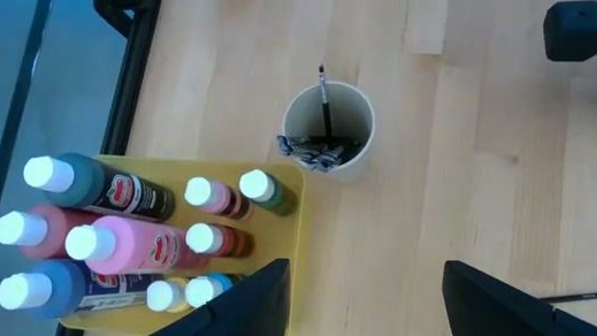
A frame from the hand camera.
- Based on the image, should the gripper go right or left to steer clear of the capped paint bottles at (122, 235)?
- Right
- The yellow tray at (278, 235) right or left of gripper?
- Left
